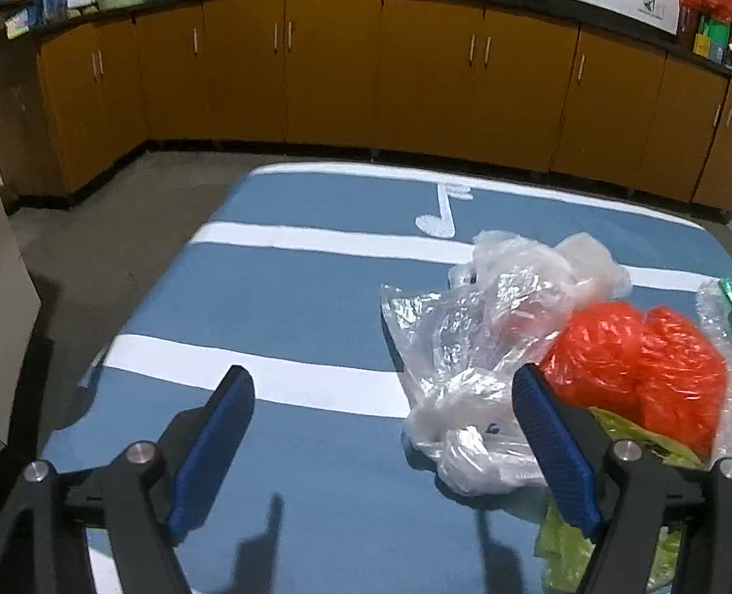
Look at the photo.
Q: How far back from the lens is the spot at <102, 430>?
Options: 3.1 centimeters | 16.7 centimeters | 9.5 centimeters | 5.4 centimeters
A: 16.7 centimeters
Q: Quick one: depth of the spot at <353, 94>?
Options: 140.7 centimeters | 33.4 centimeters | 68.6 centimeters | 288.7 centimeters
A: 140.7 centimeters
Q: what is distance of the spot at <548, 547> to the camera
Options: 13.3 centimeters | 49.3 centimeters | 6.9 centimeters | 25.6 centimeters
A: 13.3 centimeters
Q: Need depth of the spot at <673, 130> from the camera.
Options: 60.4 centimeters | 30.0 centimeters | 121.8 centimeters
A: 121.8 centimeters
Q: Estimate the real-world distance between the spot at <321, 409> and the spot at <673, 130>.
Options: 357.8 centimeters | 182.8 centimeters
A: 182.8 centimeters
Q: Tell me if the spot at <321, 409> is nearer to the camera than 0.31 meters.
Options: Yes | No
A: Yes
